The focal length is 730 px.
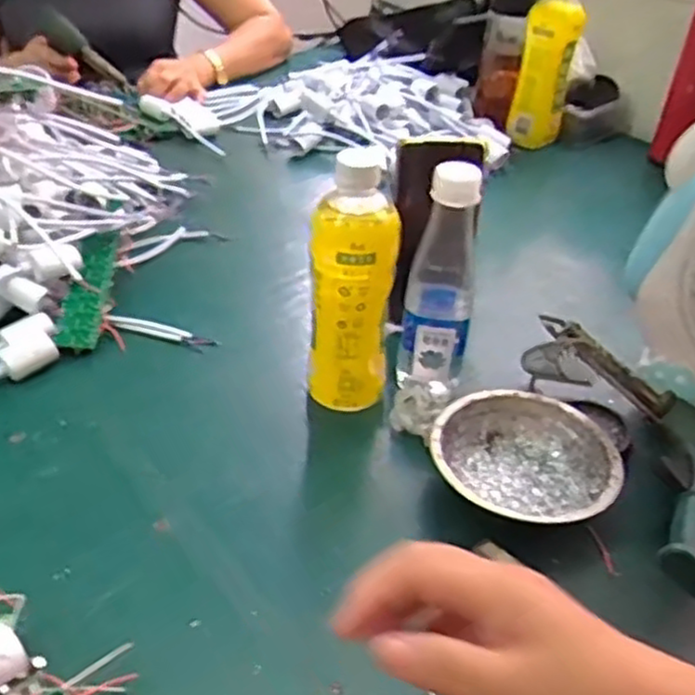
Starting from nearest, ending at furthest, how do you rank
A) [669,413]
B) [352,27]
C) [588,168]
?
1. [669,413]
2. [588,168]
3. [352,27]

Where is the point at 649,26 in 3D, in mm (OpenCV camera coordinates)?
(410, -437, 1066)

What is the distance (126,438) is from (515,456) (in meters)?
0.308

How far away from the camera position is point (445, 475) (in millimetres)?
510

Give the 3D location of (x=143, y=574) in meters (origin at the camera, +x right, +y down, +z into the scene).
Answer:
(-0.136, 0.152, 0.473)

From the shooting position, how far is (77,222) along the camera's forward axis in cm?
71.7

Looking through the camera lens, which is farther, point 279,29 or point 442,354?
point 279,29

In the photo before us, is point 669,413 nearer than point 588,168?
Yes

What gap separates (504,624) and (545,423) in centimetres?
31.7

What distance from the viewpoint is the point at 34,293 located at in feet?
2.146

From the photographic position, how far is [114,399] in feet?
1.990

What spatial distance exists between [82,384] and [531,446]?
0.379m

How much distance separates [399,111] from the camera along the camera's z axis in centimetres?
106.3

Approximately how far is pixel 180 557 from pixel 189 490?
63 millimetres

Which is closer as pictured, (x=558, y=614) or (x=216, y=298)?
(x=558, y=614)

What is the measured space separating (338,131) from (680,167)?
58.7 cm

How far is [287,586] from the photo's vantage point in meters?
0.467

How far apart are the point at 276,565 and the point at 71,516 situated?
0.158 m

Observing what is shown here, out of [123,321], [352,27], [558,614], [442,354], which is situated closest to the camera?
[558,614]

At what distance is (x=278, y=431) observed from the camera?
588 mm

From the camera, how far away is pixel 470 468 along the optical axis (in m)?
0.561

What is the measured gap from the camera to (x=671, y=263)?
578mm

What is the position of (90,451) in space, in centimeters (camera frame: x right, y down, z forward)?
(-20.3, 8.2, 56.2)
